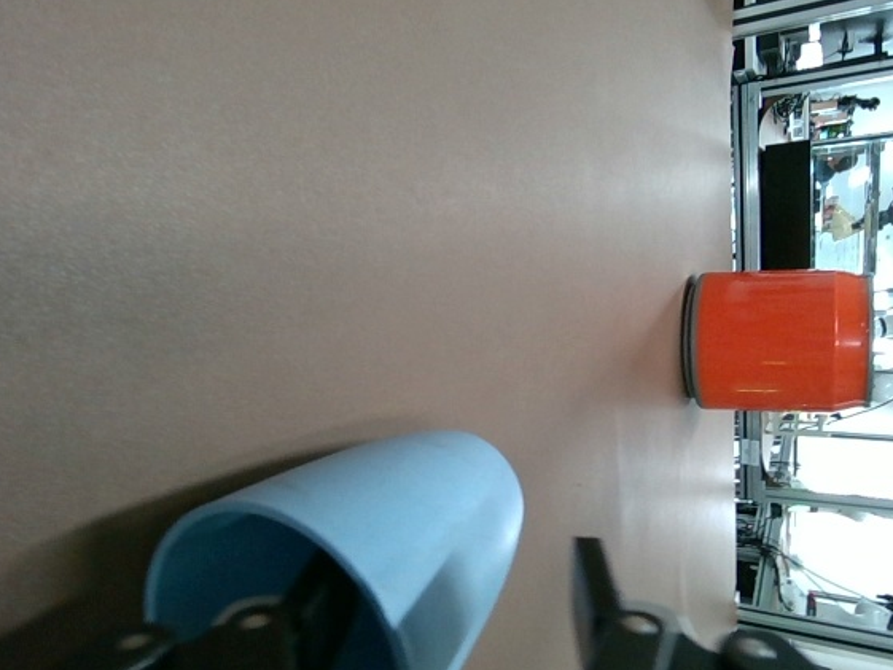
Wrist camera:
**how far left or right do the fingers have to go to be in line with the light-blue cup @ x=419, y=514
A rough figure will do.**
1 centimeter left

